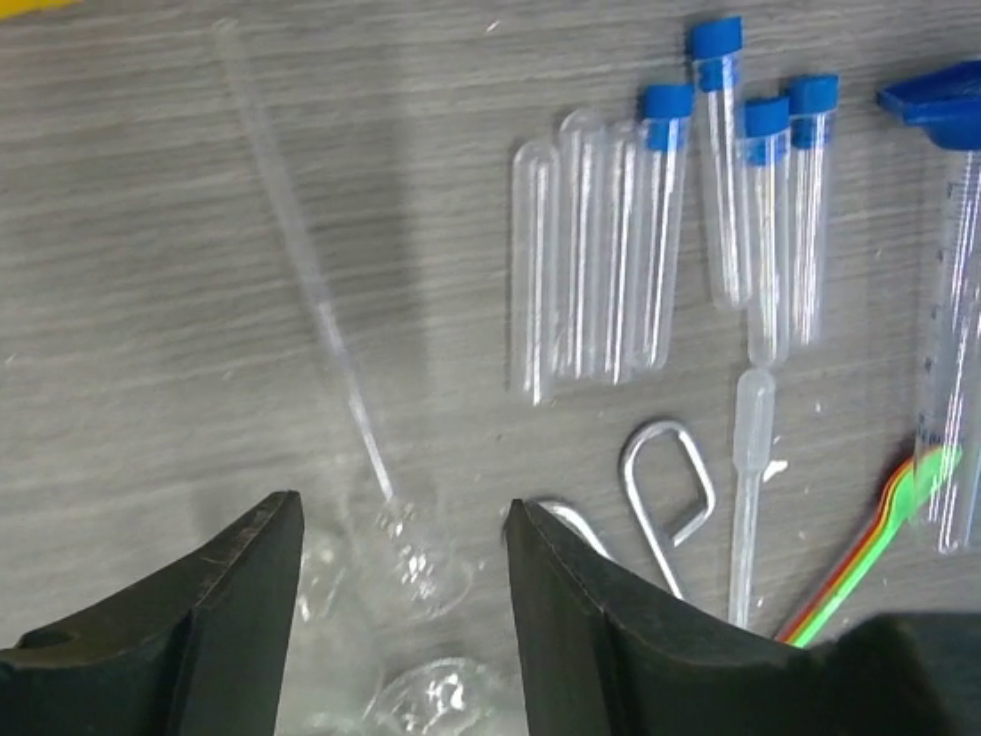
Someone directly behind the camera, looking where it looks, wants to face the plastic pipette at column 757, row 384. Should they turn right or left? right
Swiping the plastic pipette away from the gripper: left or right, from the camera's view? right
